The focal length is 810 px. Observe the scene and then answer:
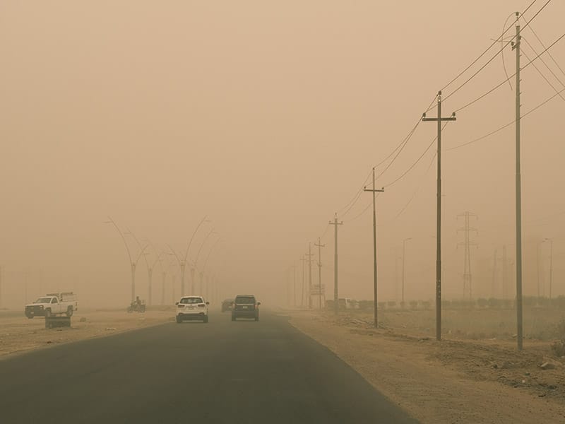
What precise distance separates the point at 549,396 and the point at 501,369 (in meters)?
6.70

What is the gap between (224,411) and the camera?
1367cm

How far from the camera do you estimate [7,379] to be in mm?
19016

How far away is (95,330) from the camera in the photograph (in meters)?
50.8

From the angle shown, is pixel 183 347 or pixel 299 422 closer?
pixel 299 422

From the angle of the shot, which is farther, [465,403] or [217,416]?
[465,403]

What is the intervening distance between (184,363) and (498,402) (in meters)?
10.4

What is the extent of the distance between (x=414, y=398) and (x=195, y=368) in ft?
24.6

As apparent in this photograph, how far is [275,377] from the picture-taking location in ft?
65.5

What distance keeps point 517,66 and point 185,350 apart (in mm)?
17792

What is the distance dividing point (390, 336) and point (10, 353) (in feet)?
81.3

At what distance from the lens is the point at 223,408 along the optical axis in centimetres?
1405

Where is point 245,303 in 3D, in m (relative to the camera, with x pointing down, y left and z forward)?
(7.40, 3.00, 65.38)

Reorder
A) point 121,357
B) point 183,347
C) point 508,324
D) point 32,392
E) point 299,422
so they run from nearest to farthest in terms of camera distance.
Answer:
point 299,422 < point 32,392 < point 121,357 < point 183,347 < point 508,324

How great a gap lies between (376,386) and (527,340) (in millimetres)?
28009

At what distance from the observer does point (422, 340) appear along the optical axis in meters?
42.2

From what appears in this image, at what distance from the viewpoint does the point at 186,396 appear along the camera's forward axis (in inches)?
622

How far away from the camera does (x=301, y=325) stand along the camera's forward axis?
62.5 metres

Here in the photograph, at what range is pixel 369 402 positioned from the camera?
50.9ft

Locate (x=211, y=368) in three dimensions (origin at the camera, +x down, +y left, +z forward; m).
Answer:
(4.34, 1.97, 22.41)

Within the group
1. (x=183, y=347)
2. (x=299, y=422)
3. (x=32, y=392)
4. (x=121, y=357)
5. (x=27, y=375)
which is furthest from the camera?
(x=183, y=347)

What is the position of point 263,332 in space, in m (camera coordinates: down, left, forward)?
(6.71, 1.04, 45.03)

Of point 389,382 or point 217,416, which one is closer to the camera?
point 217,416
